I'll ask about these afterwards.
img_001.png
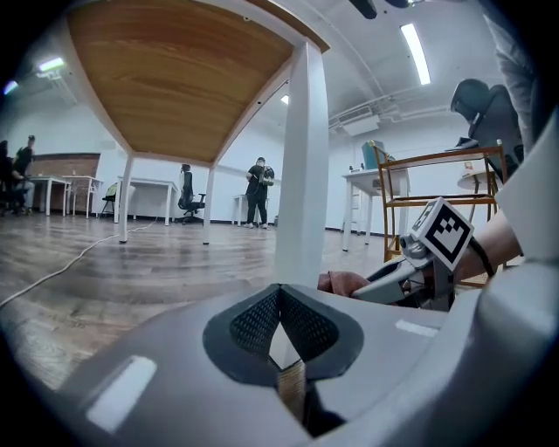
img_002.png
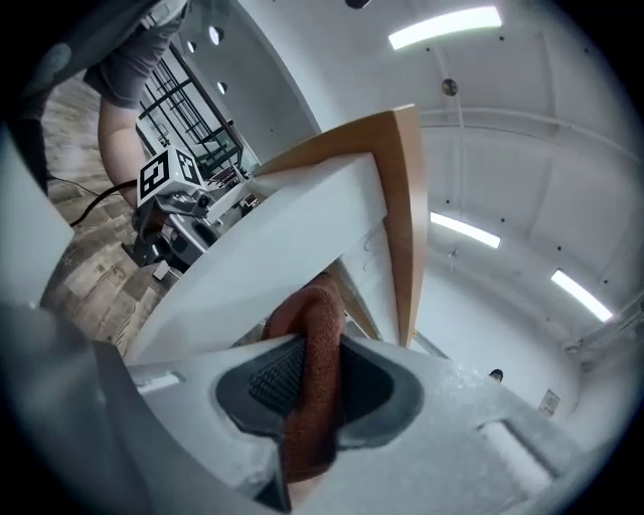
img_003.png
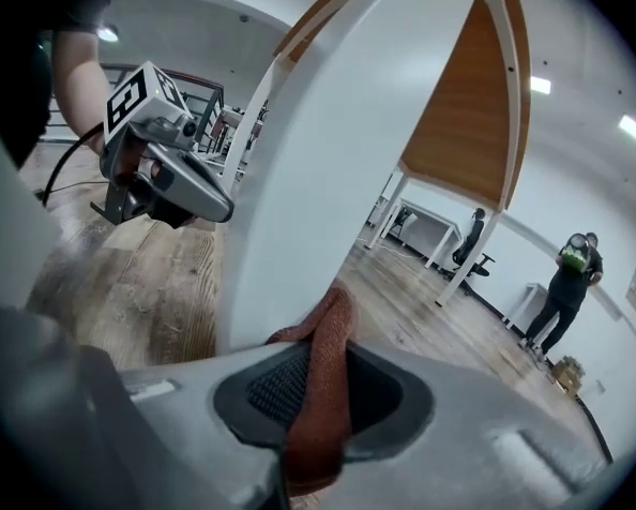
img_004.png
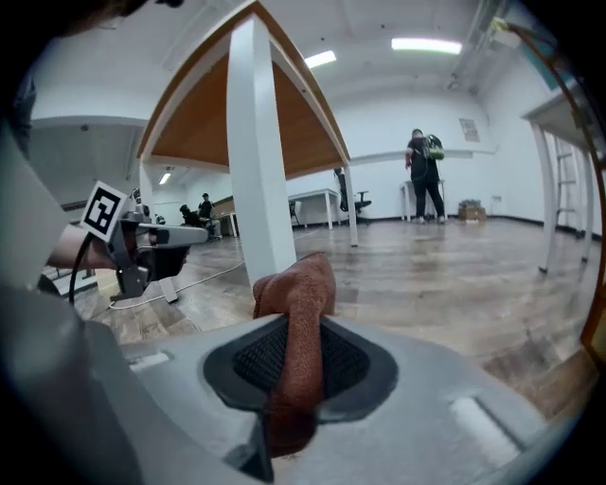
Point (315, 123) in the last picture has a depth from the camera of 0.54 m.
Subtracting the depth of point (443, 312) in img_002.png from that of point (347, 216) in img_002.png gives -2.27 m.
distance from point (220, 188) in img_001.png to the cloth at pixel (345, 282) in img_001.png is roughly 3.36 m
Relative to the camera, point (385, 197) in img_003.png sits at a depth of 3.33 m.
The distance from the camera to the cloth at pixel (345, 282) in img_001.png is 0.19 m.
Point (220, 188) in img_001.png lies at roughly 3.04 m from the camera.
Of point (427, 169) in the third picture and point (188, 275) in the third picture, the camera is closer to point (188, 275) in the third picture.
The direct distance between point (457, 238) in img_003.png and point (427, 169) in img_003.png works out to 2.06 m.
